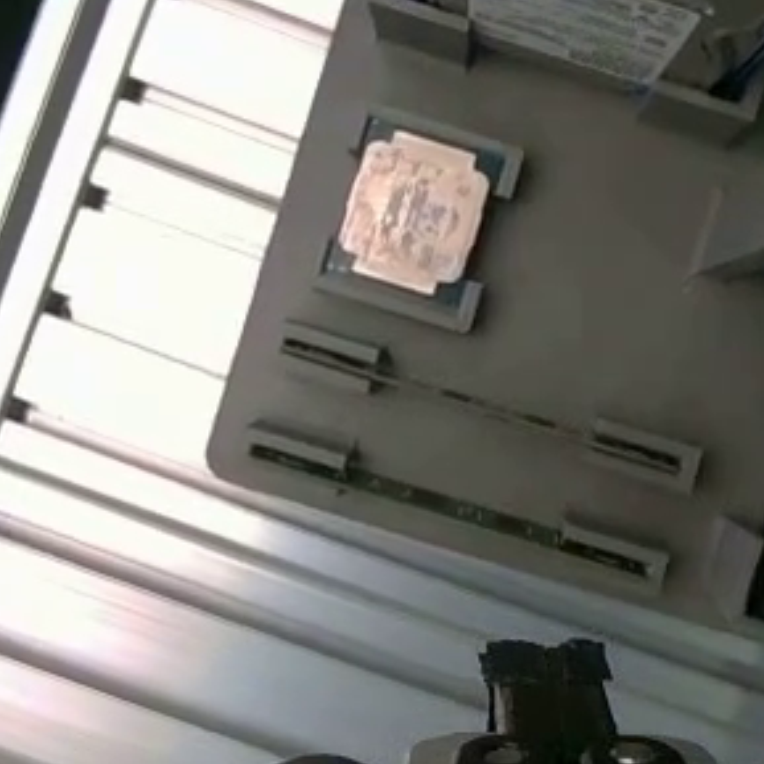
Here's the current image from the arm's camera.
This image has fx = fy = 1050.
Input: Is the breadth of the square silver processor chip at [419, 191] smaller than 4 inches? Format: JSON
Output: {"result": true}
Input: Distance of the square silver processor chip at [419, 191] from the lens (inches)? Round it. Format: JSON
Output: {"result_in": 14}
